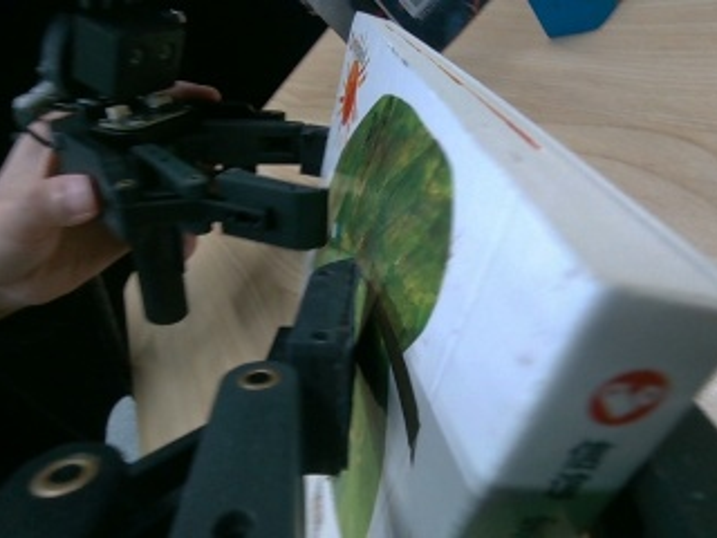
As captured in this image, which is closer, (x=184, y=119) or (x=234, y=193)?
(x=234, y=193)

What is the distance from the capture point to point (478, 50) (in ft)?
0.883

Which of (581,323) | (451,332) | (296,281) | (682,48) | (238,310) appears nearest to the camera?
(581,323)

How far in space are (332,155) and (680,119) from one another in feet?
0.400

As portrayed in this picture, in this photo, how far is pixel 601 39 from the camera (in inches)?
7.93

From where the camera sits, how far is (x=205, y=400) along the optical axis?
0.906 feet

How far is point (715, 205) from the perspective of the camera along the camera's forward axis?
0.431 feet

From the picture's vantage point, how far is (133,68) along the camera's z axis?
0.214 metres

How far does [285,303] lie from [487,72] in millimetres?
163

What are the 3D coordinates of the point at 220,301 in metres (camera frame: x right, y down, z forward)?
(-0.093, 0.022, 0.334)

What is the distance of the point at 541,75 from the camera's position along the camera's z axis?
0.218m

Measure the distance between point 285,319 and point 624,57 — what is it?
0.196 meters

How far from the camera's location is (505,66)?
0.243 m

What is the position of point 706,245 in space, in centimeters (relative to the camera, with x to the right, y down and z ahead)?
(9.5, -0.6, 12.7)

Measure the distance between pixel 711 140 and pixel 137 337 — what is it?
40.6 centimetres

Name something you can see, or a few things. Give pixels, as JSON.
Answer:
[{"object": "green cover", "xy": [388, 225]}]

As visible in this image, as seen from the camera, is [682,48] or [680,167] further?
[682,48]

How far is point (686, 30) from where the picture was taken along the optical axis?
0.172 meters
